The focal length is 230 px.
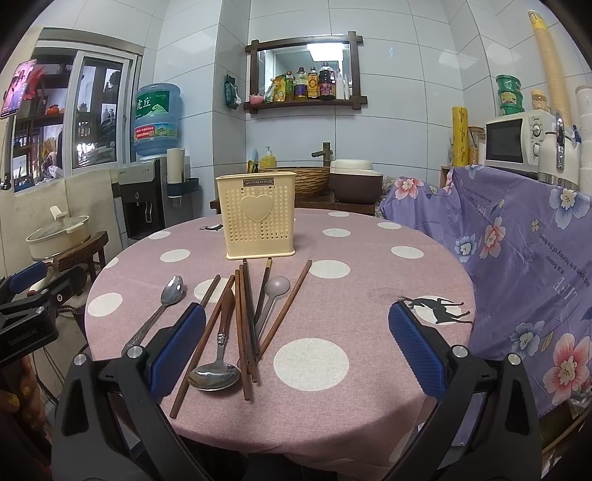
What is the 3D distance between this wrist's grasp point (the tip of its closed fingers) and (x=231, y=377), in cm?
10.3

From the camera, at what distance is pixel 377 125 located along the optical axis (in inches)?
47.75

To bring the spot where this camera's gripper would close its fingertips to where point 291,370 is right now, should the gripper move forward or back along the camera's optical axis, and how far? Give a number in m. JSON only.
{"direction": "forward", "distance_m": 0.056}

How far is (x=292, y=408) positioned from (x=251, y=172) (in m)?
1.401

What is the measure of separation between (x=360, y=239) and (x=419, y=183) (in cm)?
55.6

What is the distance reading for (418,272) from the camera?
353 mm

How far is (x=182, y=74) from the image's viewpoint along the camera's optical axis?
0.944 meters

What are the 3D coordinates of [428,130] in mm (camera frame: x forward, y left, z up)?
(1140, -828, 682)

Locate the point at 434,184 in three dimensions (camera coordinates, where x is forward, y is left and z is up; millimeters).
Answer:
(1243, -890, 348)

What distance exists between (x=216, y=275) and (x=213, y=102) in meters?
1.053

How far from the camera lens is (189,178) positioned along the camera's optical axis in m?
1.106

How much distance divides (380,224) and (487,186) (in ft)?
1.905

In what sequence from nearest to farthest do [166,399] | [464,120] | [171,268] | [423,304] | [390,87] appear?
[166,399] < [423,304] < [171,268] < [464,120] < [390,87]

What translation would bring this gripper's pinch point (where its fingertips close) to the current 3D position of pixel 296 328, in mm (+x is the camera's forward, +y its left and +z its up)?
(115, 1, -65)

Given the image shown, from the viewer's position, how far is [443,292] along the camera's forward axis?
0.289m

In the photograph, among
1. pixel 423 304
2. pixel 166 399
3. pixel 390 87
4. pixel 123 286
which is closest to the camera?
pixel 166 399

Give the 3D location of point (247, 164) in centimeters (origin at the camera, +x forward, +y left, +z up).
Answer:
(146.8, 33.3, 50.6)

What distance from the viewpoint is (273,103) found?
1216 mm

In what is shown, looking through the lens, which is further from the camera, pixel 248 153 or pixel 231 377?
pixel 248 153

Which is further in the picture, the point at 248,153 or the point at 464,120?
the point at 248,153

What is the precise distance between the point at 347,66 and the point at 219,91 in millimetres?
814

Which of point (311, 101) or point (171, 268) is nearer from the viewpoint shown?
point (171, 268)

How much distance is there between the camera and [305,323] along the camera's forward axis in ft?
0.829

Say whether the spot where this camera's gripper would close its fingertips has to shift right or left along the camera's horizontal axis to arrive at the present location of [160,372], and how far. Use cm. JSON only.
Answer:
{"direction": "left", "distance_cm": 4.8}

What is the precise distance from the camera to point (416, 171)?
1.247 m

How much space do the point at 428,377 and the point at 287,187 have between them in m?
0.368

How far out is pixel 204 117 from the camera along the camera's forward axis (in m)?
1.016
